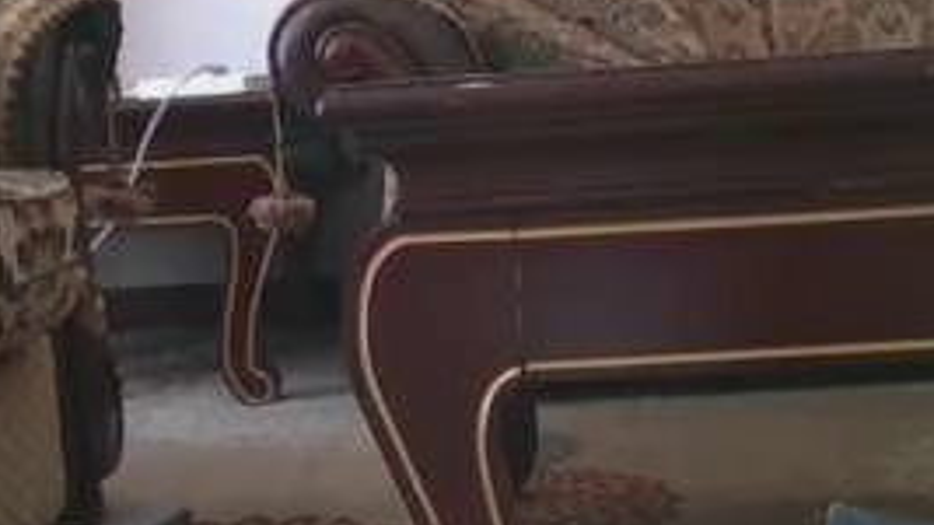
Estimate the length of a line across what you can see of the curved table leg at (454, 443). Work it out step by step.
Physical size ≈ 9.7 cm
Edge pixels: (382, 452), (521, 436)
Size in pixels = √((521 − 382)² + (452 − 436)²) = 140 px
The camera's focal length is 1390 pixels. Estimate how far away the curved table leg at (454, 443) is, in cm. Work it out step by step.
Distance from the camera = focal length × physical size / size in pixels = 1390 × 9.7 / 140 = 96.3 cm
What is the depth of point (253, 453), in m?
1.96
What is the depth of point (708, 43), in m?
2.55
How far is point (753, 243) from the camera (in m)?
0.93
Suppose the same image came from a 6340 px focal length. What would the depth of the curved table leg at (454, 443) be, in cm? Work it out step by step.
Distance from the camera = focal length × physical size / size in pixels = 6340 × 9.7 / 140 = 439.3 cm
